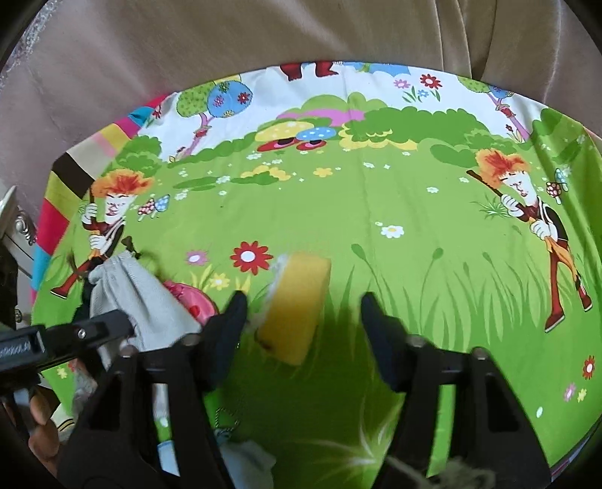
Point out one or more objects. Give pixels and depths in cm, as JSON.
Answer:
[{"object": "cartoon-printed cloth", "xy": [376, 210], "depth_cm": 20.8}]

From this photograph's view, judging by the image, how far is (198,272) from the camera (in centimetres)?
19.8

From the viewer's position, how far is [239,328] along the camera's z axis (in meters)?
0.098

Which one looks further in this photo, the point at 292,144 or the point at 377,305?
the point at 292,144

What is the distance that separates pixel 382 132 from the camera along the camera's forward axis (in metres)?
0.285

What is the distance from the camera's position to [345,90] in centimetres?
34.8

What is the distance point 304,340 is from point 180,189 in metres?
0.270

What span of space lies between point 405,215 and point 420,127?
182mm

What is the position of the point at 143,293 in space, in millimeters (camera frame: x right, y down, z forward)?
(-112, 42, 130)

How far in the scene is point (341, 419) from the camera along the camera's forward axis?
114 millimetres

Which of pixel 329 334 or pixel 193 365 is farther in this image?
pixel 329 334

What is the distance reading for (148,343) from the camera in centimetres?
11.2

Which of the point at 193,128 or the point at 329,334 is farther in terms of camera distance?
the point at 193,128

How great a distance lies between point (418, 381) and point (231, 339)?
7.5cm

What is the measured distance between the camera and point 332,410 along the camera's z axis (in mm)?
119

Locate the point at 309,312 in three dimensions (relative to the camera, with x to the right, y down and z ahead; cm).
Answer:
(0.3, 4.0, 11.4)

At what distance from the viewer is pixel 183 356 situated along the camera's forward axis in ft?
0.213

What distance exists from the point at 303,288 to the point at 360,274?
70 mm
